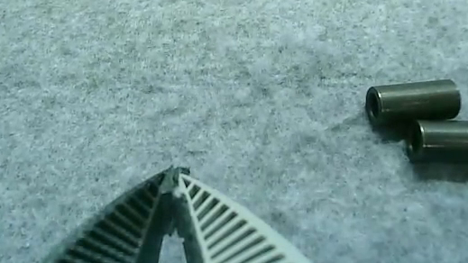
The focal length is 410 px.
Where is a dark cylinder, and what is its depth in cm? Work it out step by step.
Location: (431, 99)
Opposite edges: (411, 83), (414, 119)
Size in pixels = √((414 - 411)² + (119 - 83)²) = 36 px
Real size ≈ 1.6 cm
Depth = focal length · real size / size in pixels = 410 · 1.6 / 36 = 18.2 cm
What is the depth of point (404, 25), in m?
0.214
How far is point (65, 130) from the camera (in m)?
0.207
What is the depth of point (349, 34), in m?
0.215
